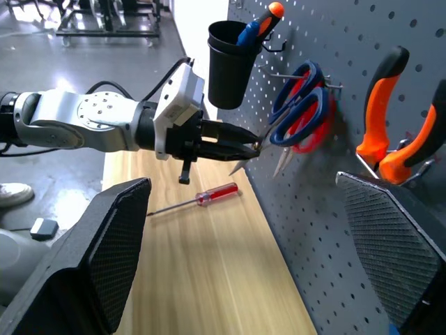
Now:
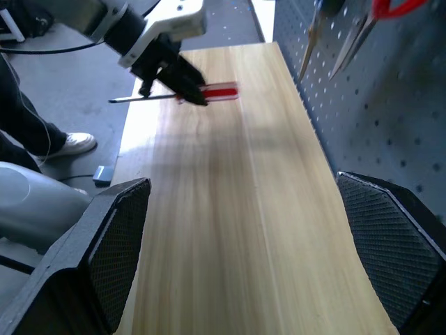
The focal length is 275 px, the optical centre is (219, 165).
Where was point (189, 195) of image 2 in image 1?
[166, 248]
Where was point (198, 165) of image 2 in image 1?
[170, 224]
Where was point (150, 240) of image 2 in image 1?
[138, 288]
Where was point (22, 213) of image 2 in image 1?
[13, 274]
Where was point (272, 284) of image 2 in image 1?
[235, 312]
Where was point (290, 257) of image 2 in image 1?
[245, 291]
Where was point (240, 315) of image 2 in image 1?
out of view
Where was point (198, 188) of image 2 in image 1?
[172, 243]
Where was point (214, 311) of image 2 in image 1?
out of view
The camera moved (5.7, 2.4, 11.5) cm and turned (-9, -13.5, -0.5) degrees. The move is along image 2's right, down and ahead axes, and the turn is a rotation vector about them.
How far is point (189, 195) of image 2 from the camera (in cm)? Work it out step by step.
In image 1: (166, 248)
Lens distortion: small
Corrected for the turn = (166, 248) rotated by (9, 13.5, 0.5) degrees = (232, 201)
Disparity in x = 232 - 189 = 43 px
Pixels from centre = 232 - 219 = 13 px
Depth = (focal length · move right - pixels from centre · move ahead) / disparity = (275 · 5.7 - 13 · 11.5) / 43 = (1567.5 - 149.5) / 43 = 1418 / 43 = 33.0 cm
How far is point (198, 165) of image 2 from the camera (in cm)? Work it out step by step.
In image 1: (170, 224)
Lens distortion: small
Corrected for the turn = (170, 224) rotated by (9, 13.5, 0.5) degrees = (235, 179)
Disparity in x = 235 - 198 = 37 px
Pixels from centre = 235 - 219 = 16 px
Depth = (focal length · move right - pixels from centre · move ahead) / disparity = (275 · 5.7 - 16 · 11.5) / 37 = (1567.5 - 184) / 37 = 1383.5 / 37 = 37.4 cm
